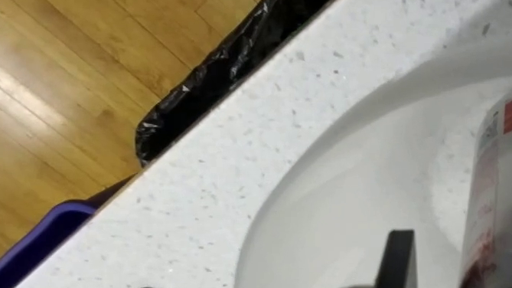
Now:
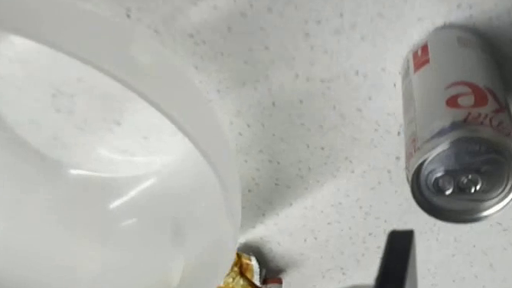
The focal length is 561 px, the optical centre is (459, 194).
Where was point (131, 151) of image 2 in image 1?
out of view
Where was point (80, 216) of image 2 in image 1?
out of view
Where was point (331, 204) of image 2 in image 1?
out of view
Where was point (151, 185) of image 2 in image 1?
out of view
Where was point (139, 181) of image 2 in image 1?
out of view
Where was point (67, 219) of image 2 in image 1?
out of view
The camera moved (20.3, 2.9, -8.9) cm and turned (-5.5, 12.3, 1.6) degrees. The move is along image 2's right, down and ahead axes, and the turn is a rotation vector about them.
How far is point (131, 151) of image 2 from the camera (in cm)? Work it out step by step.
Match in image 1: out of view, so can't triangulate
Depth ≈ 35.5 cm
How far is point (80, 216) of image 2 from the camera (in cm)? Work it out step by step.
Match in image 1: out of view, so can't triangulate
Depth ≈ 36.2 cm
